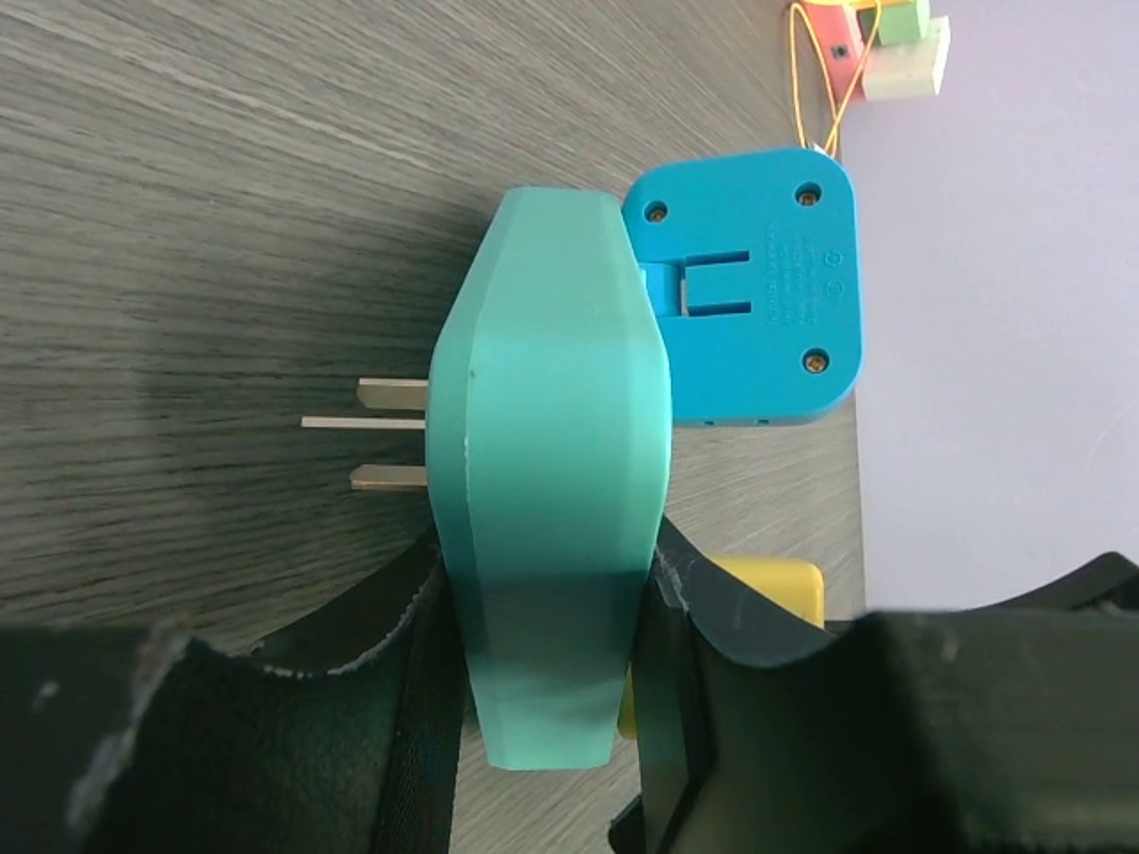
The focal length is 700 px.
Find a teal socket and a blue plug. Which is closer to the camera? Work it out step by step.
Teal socket: pixel (552, 445), depth ≈ 8.7 cm
Blue plug: pixel (757, 285), depth ≈ 16.1 cm
Compare the depths: 8.7 < 16.1
Closer: teal socket
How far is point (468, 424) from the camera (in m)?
0.086
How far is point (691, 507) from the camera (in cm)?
30.9
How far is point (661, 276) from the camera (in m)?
0.169
